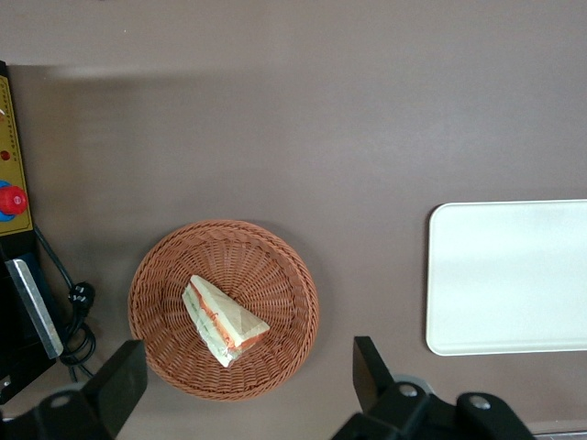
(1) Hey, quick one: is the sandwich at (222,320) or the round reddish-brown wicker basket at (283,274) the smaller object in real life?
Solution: the sandwich
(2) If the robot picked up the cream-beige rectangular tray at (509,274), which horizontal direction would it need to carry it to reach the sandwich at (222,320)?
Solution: left
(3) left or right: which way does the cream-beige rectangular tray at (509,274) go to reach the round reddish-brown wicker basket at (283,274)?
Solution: left
